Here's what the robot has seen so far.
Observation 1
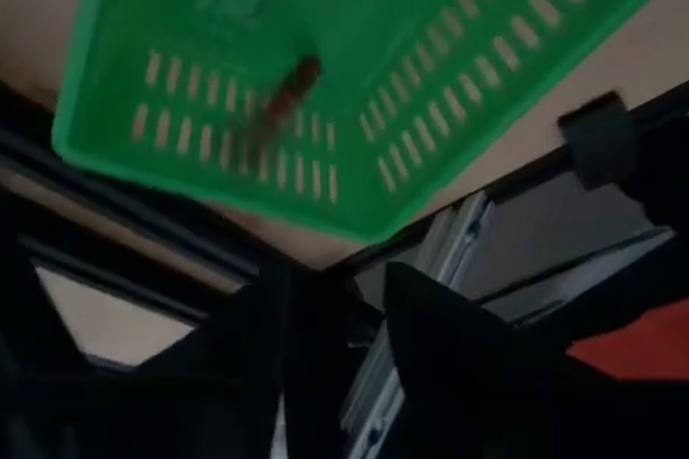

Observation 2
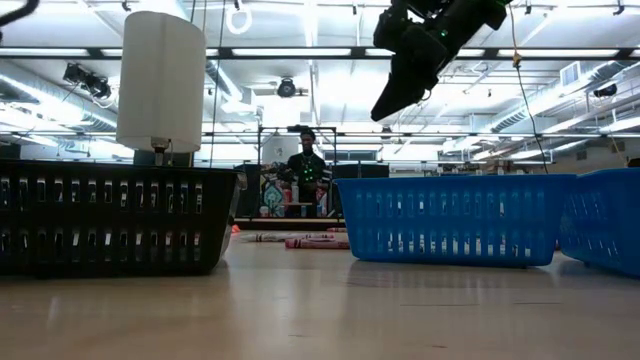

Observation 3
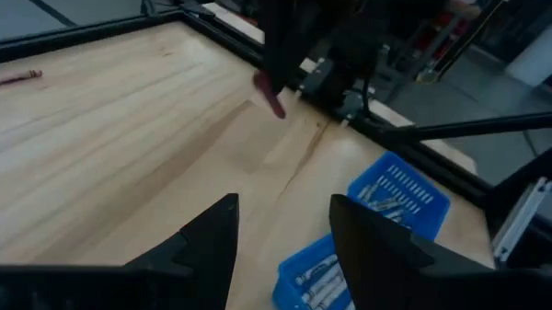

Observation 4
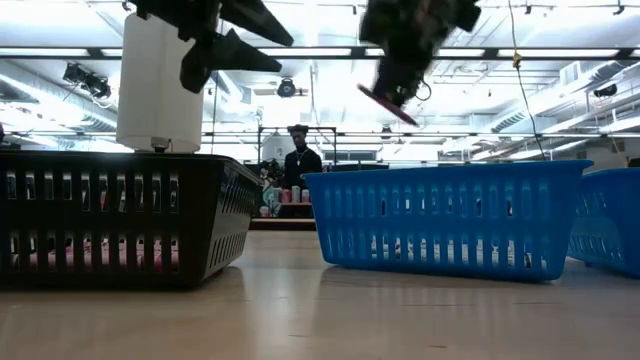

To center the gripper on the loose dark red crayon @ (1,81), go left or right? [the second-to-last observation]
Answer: left
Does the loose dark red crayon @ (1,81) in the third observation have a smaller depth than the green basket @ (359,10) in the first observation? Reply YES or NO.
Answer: NO
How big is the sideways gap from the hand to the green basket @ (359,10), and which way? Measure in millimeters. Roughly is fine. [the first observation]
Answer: 11 right
